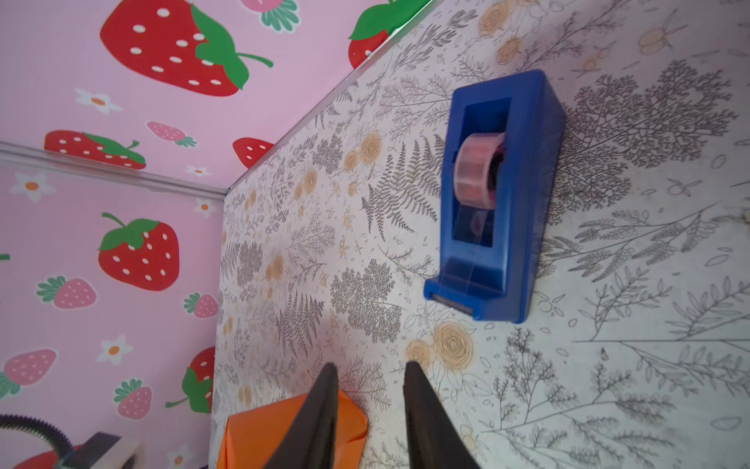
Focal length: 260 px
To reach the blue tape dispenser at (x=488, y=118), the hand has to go right.
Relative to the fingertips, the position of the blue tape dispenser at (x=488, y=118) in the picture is higher.
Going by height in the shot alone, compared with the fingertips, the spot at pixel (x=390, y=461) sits lower.
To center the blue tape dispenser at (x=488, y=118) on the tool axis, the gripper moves 8.5 centimetres to the right and 6.9 centimetres up.
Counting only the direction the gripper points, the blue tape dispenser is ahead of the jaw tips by 13.4 centimetres.
